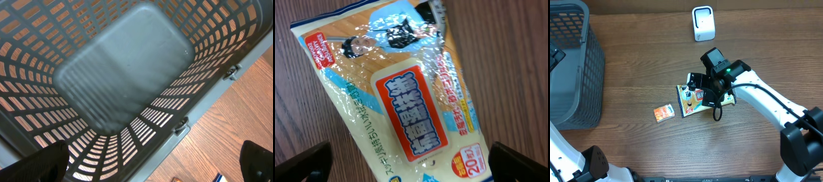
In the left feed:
How far should the hand move laterally to line up with the grey basket at (141, 76)? In m, please. Roughly is fine. Just the number. Count left as positive. -> +0.03
Determine the axial distance between the fingertips and the grey basket at (141, 76). In m, please. Roughly is fine. Just the number. -> 0.36
